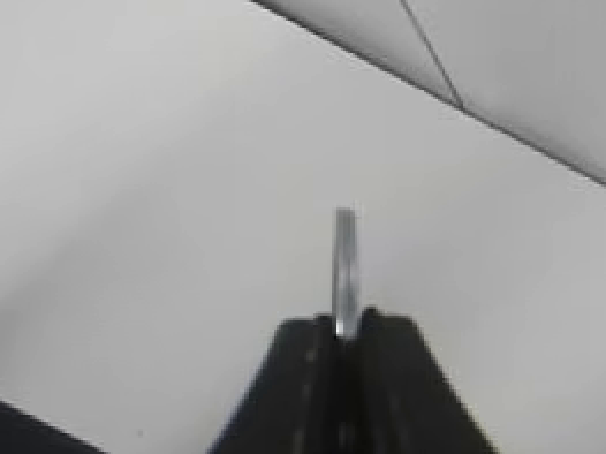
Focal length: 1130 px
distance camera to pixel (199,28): 55.1cm
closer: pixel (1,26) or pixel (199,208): pixel (199,208)
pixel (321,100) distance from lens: 46.2cm
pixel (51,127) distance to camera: 56.3cm
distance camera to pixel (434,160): 40.3cm
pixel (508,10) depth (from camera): 32.3cm
